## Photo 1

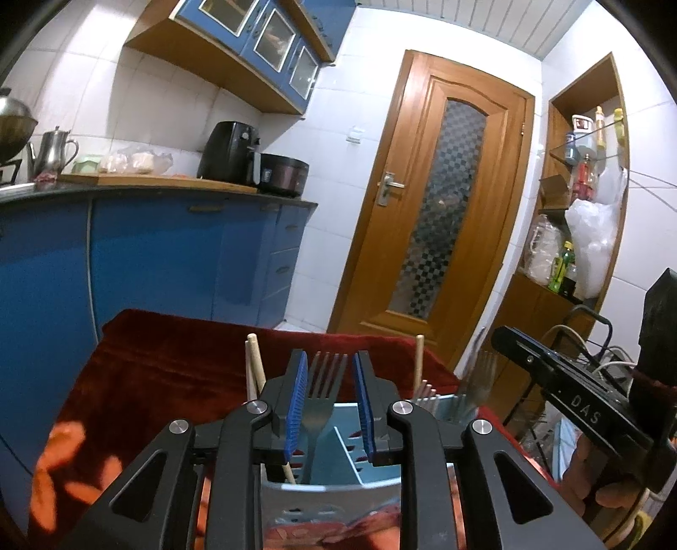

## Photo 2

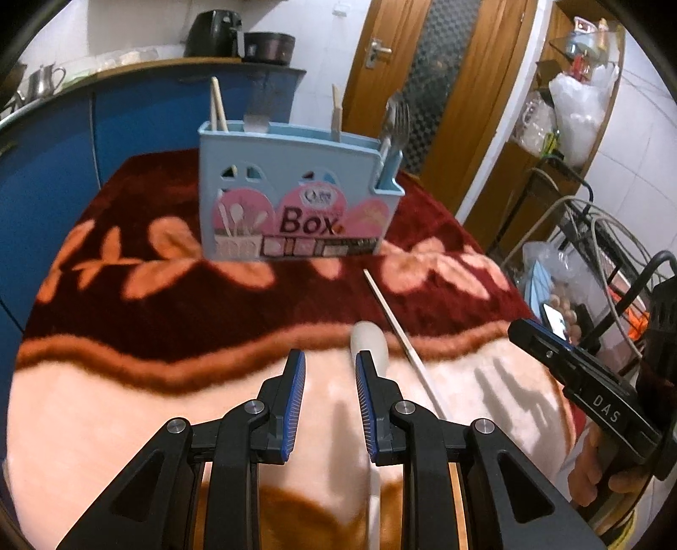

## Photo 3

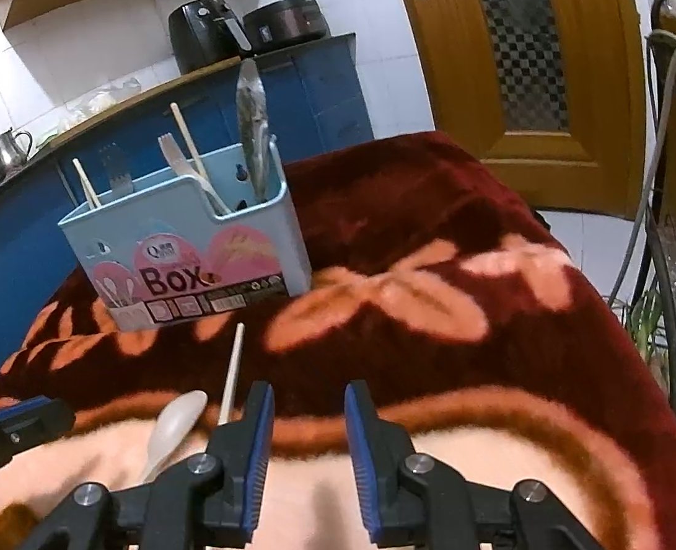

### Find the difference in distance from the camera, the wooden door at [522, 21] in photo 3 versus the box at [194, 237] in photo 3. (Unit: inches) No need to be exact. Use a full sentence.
Subtracting the depth of the box at [194, 237] in photo 3 from that of the wooden door at [522, 21] in photo 3 gives 28 inches.

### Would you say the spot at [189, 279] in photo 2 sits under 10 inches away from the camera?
Yes

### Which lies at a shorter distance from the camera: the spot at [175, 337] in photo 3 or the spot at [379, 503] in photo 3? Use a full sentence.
Weighing the spot at [175, 337] in photo 3 against the spot at [379, 503] in photo 3 for camera distance, the nearer is the spot at [379, 503] in photo 3.

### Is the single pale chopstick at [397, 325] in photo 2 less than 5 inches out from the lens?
No

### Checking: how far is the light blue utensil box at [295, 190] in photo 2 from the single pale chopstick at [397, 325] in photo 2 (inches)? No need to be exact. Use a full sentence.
The estimated distance from the single pale chopstick at [397, 325] in photo 2 to the light blue utensil box at [295, 190] in photo 2 is 5 inches.

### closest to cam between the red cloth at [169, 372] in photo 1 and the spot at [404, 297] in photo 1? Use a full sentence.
Of the red cloth at [169, 372] in photo 1 and the spot at [404, 297] in photo 1, the lower depth value goes to the red cloth at [169, 372] in photo 1.

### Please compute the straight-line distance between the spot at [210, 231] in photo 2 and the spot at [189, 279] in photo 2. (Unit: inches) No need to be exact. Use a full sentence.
Measured point to point, the spot at [210, 231] in photo 2 and the spot at [189, 279] in photo 2 are 2 inches apart.

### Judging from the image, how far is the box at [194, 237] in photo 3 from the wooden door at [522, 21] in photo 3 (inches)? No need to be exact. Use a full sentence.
A string stretched from the box at [194, 237] in photo 3 to the wooden door at [522, 21] in photo 3 would measure 52 inches.

